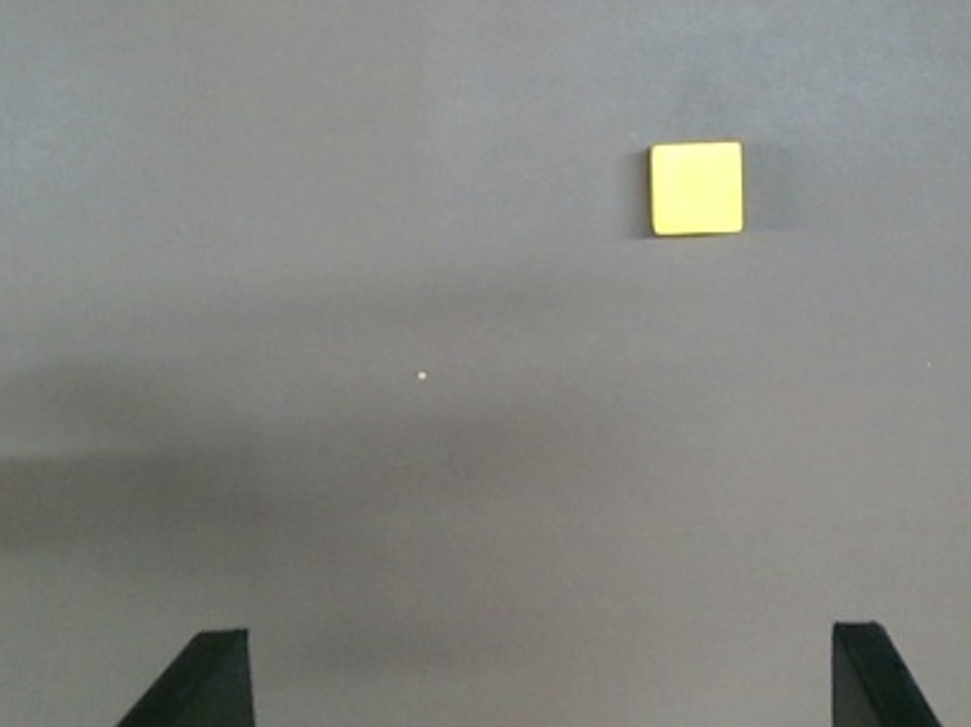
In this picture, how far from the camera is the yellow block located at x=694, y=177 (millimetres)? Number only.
555
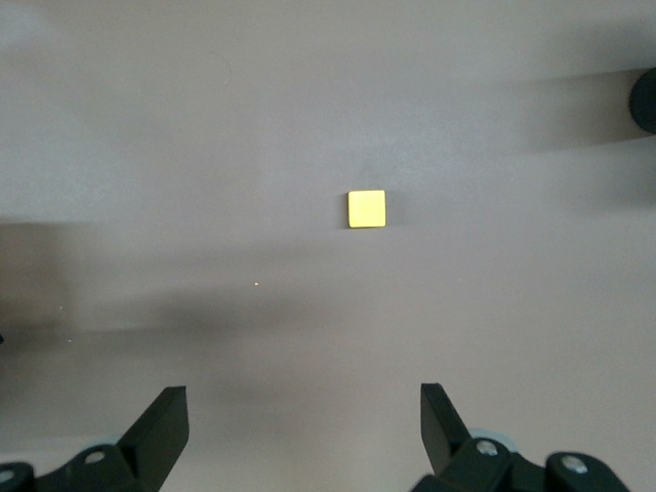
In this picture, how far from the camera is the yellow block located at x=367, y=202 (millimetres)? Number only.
555
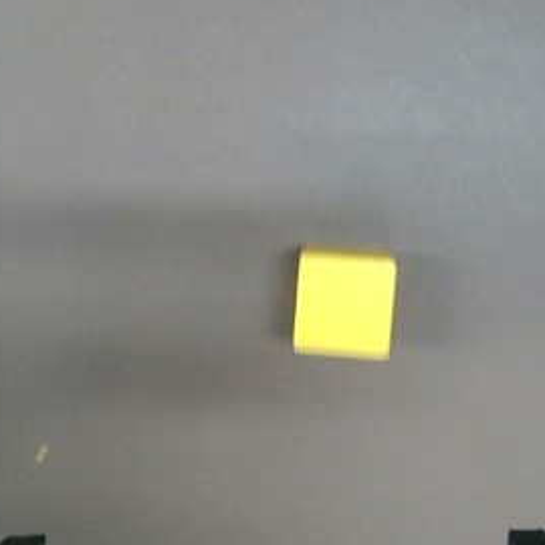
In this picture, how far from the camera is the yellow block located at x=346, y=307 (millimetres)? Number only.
401
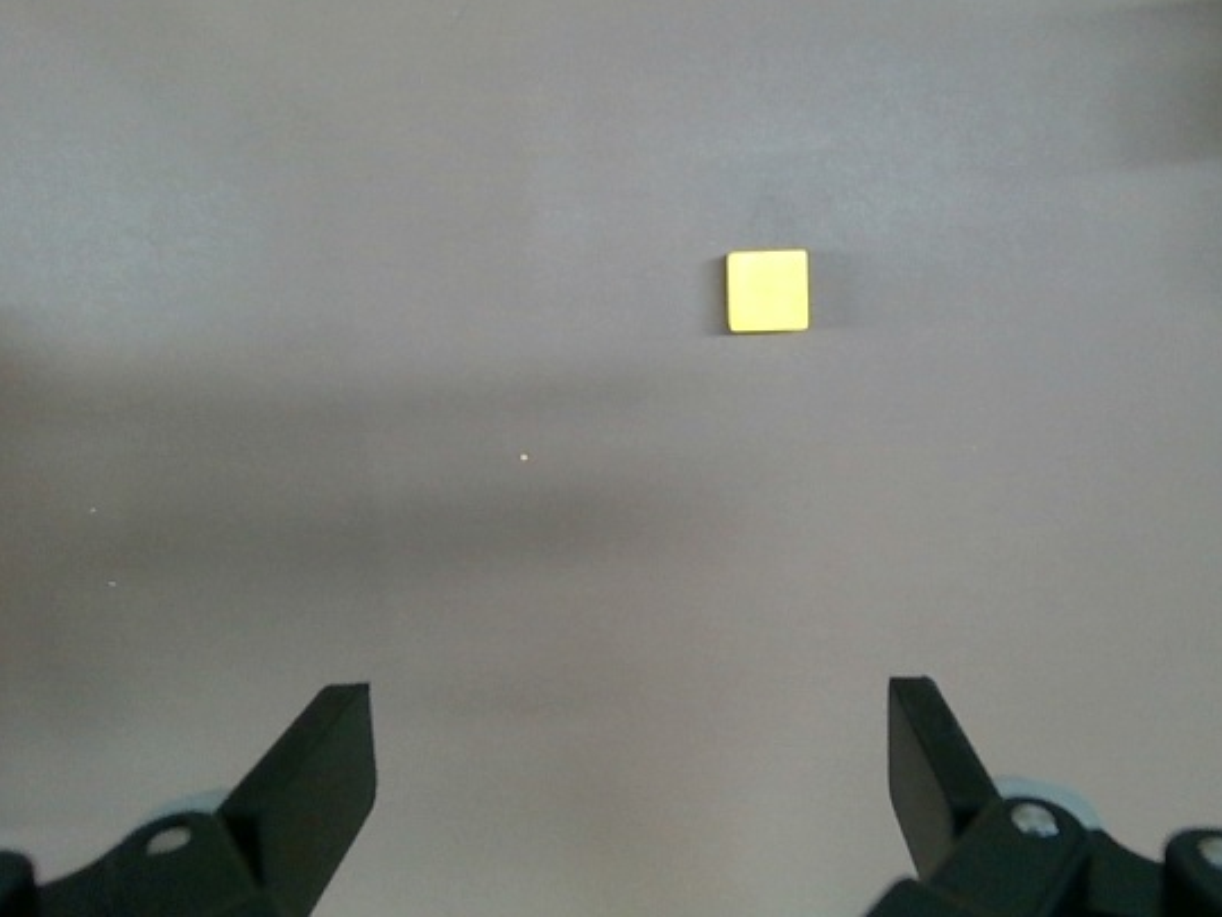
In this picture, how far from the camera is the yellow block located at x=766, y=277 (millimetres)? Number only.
555
